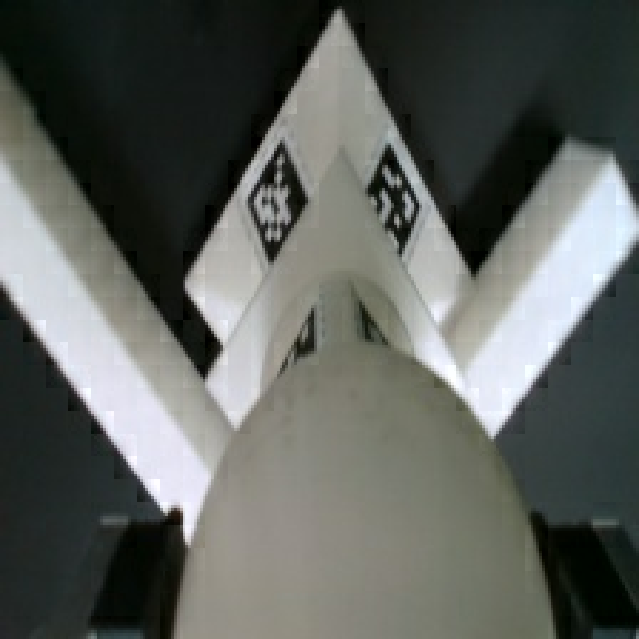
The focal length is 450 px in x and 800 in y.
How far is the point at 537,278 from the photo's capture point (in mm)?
164

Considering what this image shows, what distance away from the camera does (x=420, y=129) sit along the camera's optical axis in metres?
0.184

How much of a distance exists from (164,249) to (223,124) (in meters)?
0.040

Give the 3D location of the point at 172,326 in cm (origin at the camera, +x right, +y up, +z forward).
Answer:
(-6.6, -0.3, 19.7)

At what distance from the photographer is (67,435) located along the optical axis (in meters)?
0.206

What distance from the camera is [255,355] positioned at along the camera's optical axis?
0.133 meters

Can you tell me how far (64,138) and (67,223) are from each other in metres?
0.028

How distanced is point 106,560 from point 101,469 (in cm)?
13.8

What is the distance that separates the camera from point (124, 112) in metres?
0.180

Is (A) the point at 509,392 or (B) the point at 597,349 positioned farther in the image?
(B) the point at 597,349

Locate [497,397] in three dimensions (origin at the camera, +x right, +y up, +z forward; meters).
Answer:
(0.066, -0.018, 0.171)

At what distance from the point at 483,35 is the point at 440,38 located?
0.055 ft

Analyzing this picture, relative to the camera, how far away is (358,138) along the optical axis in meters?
0.168

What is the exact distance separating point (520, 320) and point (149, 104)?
15.0cm

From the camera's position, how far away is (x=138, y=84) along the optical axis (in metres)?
0.178

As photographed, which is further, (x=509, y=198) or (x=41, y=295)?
(x=509, y=198)

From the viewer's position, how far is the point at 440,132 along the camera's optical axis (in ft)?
0.605

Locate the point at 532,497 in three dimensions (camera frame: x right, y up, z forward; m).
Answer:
(0.099, -0.049, 0.216)

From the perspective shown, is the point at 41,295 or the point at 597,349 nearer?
the point at 41,295

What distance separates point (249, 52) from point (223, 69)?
0.036 ft

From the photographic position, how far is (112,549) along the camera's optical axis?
0.289ft
